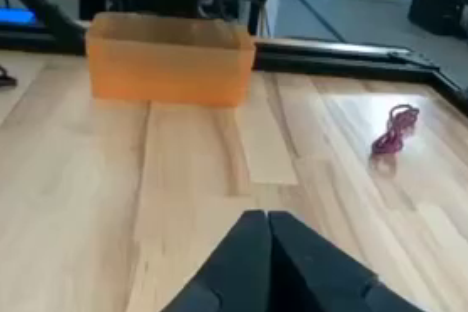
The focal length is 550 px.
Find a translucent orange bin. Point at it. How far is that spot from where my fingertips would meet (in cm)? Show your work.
Where the fingertips would meet: pixel (271, 231), depth ≈ 10.9 cm
Translucent orange bin: pixel (174, 59), depth ≈ 57.3 cm
Forward = object depth - fingertip depth = 57.3 - 10.9 = 46.4 cm
Right of the fingertips ≈ -5.7 cm
Down from the fingertips ≈ -10.0 cm
Total distance = √(forward² + right² + down²) = √(46.4² + (-5.7)² + (-10.0)²) = 47.8 cm
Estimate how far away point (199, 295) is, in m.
0.069
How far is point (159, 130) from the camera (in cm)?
53.8
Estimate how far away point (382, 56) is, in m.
0.815
